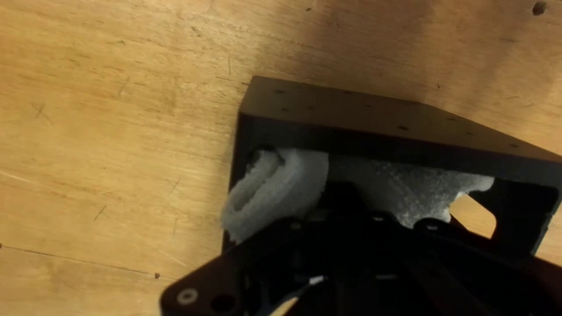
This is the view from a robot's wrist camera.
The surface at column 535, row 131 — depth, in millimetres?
263 millimetres.
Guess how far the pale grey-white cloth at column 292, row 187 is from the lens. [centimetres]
Approximately 12.6 centimetres.
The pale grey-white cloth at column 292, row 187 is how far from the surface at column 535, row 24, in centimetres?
approx 23.7 centimetres
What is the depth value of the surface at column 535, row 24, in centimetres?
Close to 23.4 centimetres.
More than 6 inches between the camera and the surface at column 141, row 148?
yes
